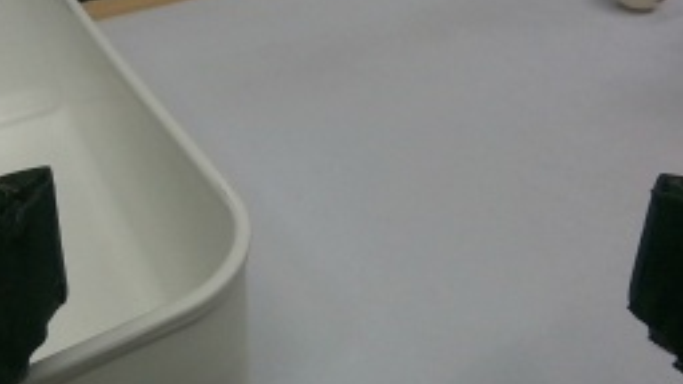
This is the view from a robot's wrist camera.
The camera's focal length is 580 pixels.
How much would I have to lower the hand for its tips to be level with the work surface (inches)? 3.9
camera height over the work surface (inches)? 6.9
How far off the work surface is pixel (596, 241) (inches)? 0.0
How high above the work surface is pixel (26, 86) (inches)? 0.6
